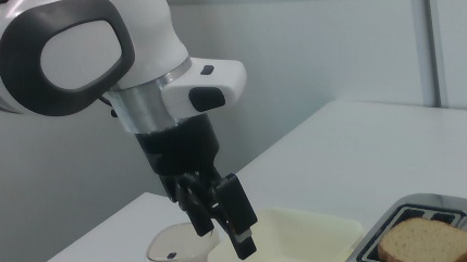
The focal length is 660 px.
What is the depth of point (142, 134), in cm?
66.7
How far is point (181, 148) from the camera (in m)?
0.649
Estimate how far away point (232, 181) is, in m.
0.657
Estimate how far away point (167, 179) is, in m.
0.752
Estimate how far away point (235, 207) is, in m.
0.663
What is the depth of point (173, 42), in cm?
61.5
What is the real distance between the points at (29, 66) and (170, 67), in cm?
13.6
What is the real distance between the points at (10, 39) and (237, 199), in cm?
25.0
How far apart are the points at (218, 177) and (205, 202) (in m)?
0.034
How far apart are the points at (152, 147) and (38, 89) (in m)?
0.142
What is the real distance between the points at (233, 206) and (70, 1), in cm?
23.7
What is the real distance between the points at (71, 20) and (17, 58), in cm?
5.2
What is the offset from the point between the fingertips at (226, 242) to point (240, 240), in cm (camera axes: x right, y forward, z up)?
2.1, -6.0, 0.4
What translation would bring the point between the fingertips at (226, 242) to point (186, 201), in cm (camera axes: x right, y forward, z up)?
-4.4, -1.1, 4.7
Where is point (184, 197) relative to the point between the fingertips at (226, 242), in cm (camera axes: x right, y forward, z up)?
-4.4, -2.5, 5.1
